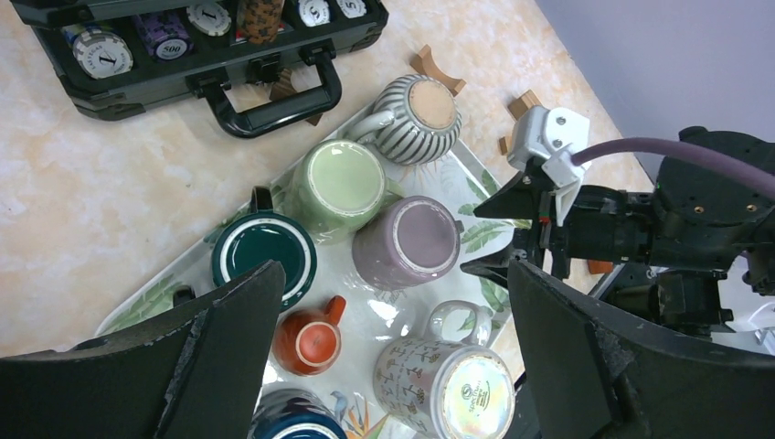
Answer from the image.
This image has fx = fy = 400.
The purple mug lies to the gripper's right.
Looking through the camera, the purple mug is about 0.37 m away.
